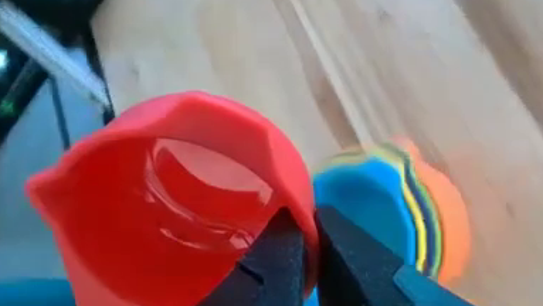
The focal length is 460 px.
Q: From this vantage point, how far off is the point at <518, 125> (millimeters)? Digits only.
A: 228
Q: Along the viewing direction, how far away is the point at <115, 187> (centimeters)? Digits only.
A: 12.1
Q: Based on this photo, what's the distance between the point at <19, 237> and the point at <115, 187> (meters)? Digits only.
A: 2.926
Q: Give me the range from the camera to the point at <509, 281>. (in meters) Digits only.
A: 0.227
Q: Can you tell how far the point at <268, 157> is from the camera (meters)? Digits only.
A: 0.098
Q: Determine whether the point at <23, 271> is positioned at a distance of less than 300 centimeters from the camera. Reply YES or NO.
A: YES
